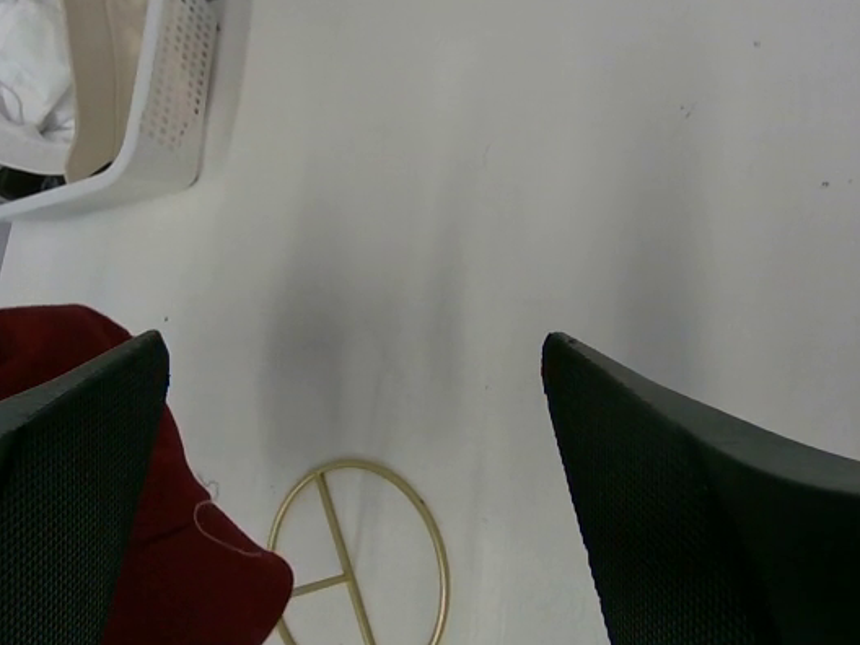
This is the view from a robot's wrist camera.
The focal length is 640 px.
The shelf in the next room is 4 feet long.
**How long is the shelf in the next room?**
The shelf in the next room is 4 feet long.

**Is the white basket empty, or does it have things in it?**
It has things in it

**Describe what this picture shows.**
Two dark gripper fingers reach over a white surface with a dark red fabric item, a gold-coloured ring with bars inside it, and a white basket holding some things in the corner.

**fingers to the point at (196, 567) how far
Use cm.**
10.2

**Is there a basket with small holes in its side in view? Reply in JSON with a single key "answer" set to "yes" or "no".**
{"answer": "yes"}

